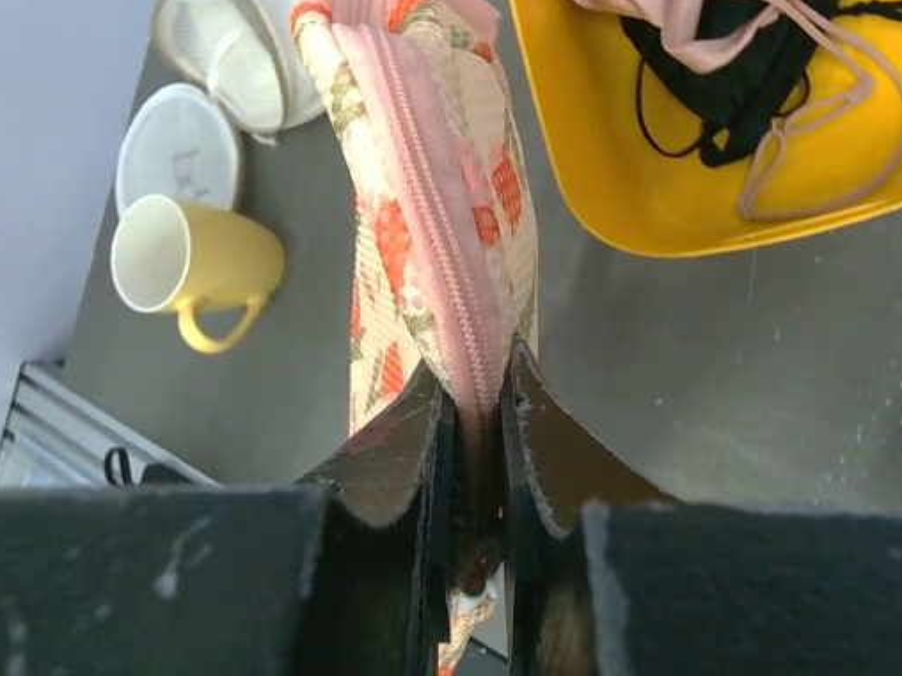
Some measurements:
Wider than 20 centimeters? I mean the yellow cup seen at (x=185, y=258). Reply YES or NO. NO
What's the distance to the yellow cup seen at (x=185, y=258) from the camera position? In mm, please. 458 millimeters
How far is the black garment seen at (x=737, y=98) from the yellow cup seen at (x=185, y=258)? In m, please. 0.359 meters
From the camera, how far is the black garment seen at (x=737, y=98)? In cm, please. 38.5 centimeters
